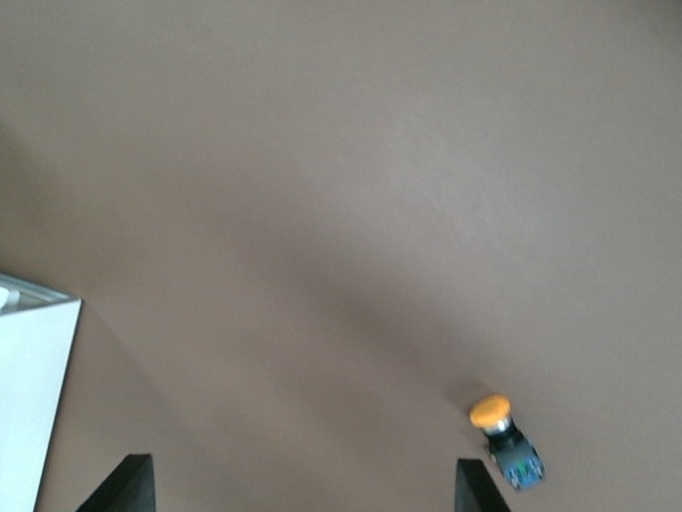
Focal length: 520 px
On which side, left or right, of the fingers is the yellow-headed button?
I'm going with right.
